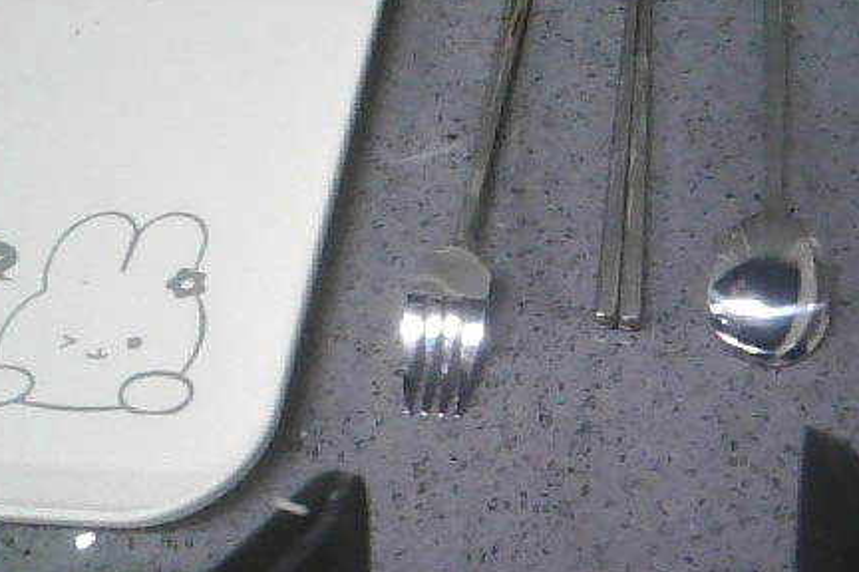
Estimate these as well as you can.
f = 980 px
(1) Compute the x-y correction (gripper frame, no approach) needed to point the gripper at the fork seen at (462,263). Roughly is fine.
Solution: 4 cm to the left and 3 cm down
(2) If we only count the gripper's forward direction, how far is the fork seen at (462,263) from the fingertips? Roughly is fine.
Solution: Around 18 cm
